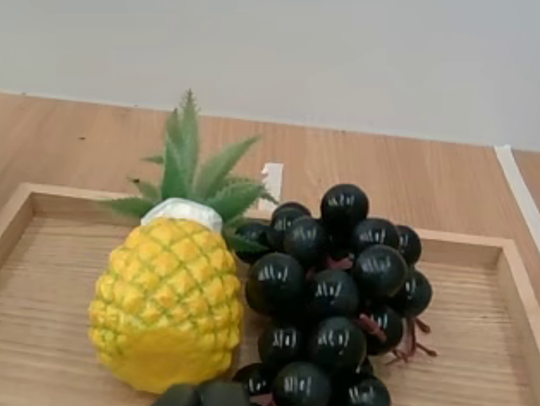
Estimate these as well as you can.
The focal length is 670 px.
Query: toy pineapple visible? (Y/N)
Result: Y.
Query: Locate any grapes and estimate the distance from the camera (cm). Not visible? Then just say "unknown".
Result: 329,301, 24.7 centimetres
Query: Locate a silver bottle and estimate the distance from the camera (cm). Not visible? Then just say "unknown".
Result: unknown
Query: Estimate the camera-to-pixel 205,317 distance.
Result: 23.8 centimetres.
